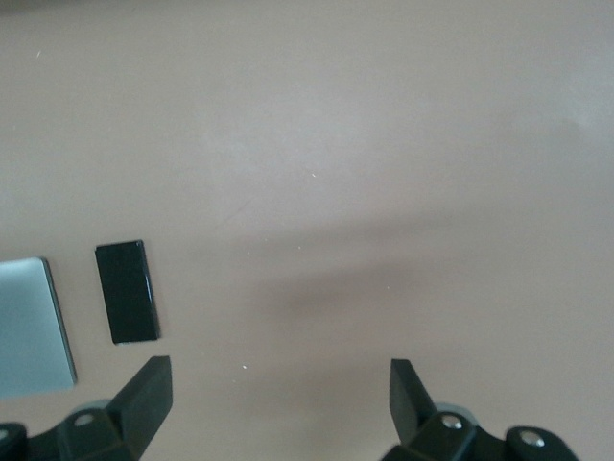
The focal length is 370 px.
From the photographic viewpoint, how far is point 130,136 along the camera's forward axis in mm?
540

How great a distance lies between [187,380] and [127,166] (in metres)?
0.343

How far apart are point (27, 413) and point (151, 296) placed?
287 millimetres

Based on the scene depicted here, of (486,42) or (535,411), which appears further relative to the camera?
(535,411)

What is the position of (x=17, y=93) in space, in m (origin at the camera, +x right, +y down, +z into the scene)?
(-0.423, -0.200, 0.534)

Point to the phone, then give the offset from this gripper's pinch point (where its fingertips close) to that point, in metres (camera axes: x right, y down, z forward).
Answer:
(128, 291), offset (-0.265, 0.031, 0.399)

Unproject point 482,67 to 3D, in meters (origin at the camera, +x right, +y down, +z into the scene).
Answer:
(0.245, -0.233, 0.523)

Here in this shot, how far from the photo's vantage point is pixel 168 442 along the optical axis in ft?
1.954

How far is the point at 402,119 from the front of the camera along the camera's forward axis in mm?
534

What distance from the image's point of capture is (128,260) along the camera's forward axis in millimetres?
556

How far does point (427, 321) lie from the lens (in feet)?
1.867

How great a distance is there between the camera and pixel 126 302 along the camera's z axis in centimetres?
56.5

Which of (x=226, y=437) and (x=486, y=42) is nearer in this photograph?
(x=486, y=42)

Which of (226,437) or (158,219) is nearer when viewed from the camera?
(158,219)

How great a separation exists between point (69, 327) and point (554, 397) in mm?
771

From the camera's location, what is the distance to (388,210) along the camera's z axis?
0.551 meters

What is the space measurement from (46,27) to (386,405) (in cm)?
75.2

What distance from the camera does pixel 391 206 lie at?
1.803 ft
